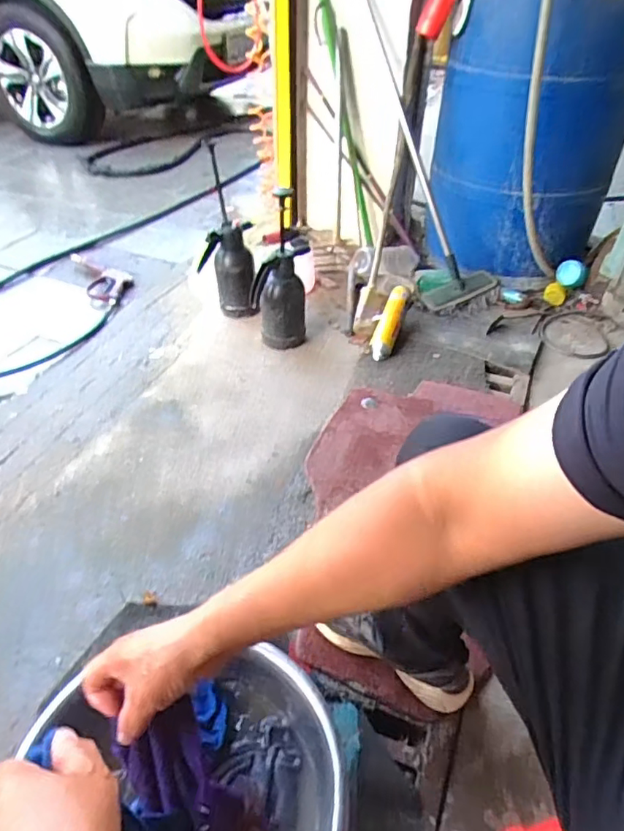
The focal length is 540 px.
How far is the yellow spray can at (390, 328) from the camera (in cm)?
160.1
